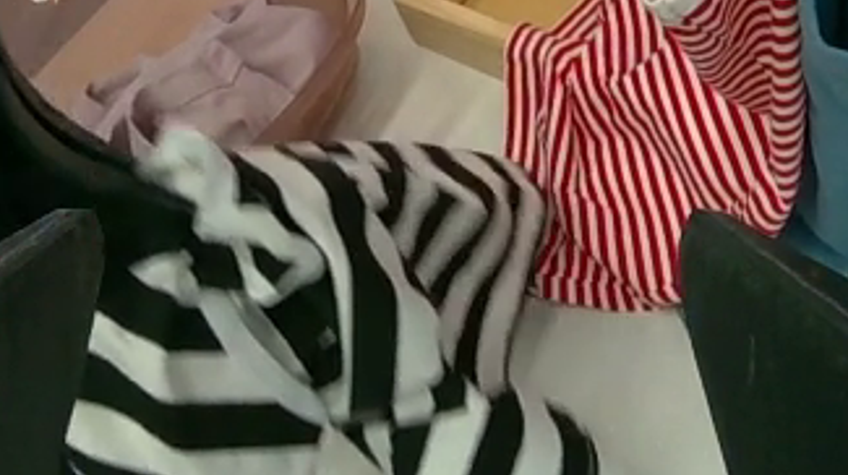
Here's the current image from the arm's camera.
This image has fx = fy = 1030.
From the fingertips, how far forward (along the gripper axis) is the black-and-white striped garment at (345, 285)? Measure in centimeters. About 12.3 cm.
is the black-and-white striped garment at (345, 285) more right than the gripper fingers No.
